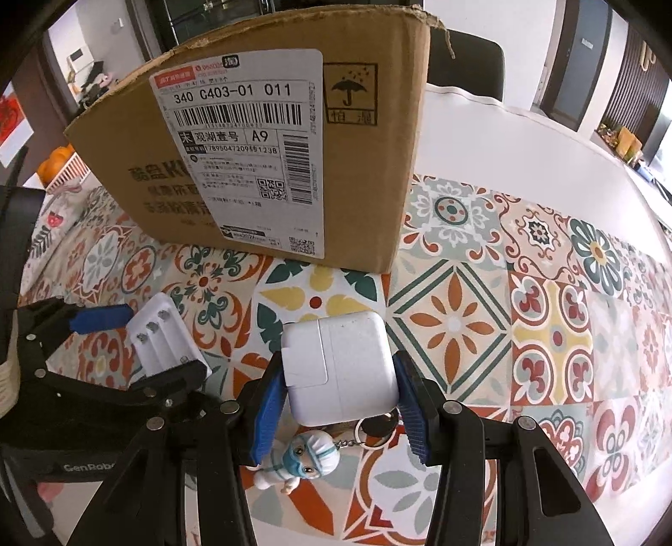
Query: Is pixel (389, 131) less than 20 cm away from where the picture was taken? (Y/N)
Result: Y
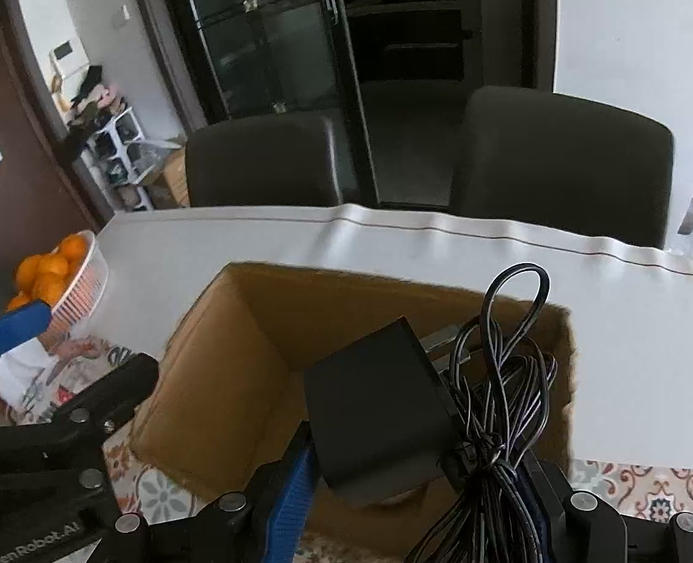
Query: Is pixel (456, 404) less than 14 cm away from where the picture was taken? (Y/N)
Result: Y
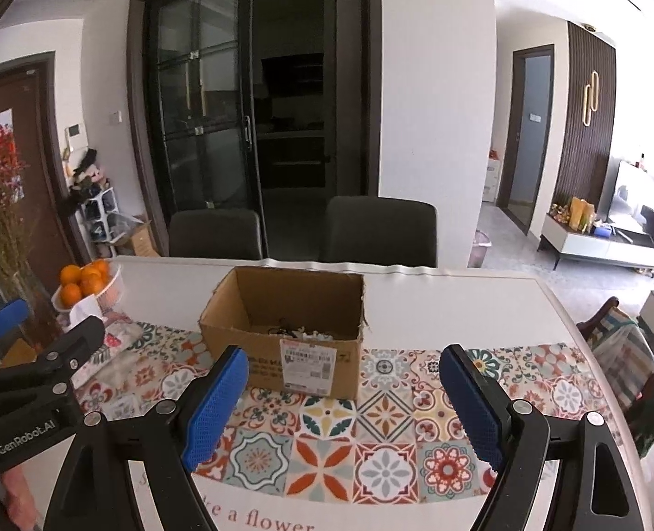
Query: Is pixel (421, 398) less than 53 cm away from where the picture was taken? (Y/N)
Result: Y
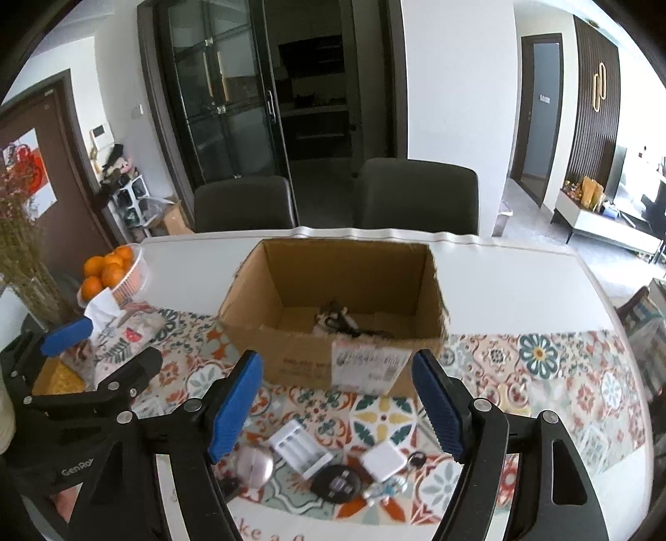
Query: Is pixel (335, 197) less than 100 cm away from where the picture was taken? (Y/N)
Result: N
